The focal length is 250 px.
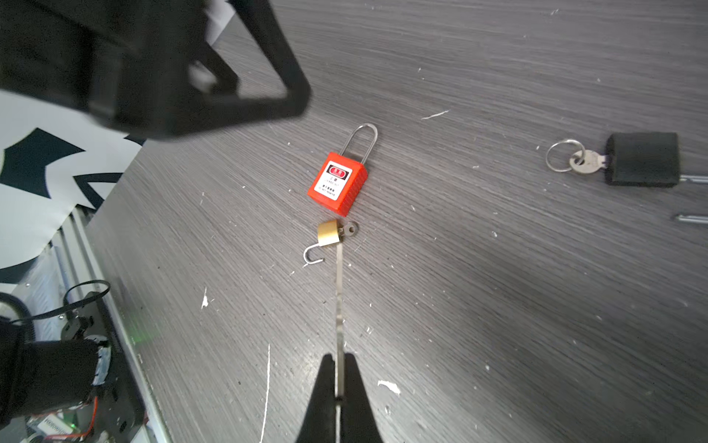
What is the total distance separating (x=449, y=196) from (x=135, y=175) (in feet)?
1.573

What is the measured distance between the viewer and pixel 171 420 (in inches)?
9.54

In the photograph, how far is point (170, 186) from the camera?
0.363m

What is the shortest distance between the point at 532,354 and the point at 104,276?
0.506 metres

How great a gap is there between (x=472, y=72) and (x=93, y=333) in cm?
51.0

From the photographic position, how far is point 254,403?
0.214m

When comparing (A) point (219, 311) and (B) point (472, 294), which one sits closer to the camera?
(B) point (472, 294)

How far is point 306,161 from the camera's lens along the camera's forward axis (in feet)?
0.897

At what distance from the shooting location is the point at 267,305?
238mm

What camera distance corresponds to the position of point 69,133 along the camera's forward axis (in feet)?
1.354

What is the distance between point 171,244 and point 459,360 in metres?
0.341

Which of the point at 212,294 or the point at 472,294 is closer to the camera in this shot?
the point at 472,294

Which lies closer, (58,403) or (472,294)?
(472,294)

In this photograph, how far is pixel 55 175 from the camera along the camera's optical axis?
42.3 centimetres

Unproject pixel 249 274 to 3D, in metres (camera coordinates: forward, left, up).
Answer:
(0.258, 0.092, -0.049)

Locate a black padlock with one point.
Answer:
(644,158)

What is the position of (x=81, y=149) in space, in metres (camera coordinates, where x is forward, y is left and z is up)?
(0.432, 0.447, 0.122)

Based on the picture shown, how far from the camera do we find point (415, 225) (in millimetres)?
206
